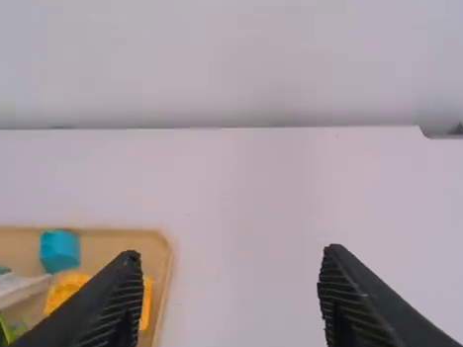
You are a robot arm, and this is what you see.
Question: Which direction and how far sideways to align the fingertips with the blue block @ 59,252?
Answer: Left: 17.3cm

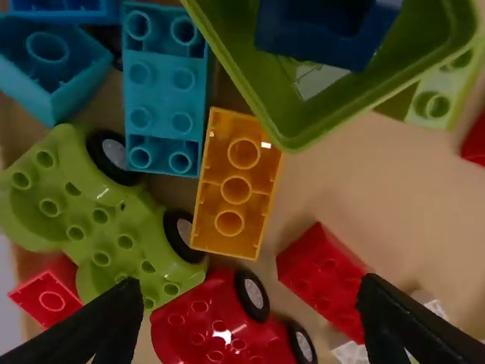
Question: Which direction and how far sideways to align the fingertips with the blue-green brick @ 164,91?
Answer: Left: 3.3cm

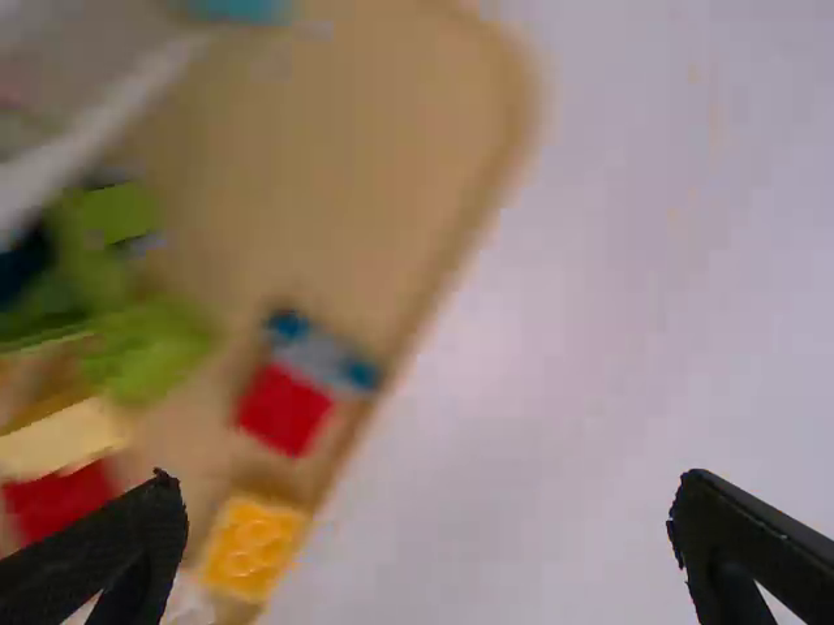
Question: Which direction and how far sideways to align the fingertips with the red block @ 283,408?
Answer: Left: 6.0cm

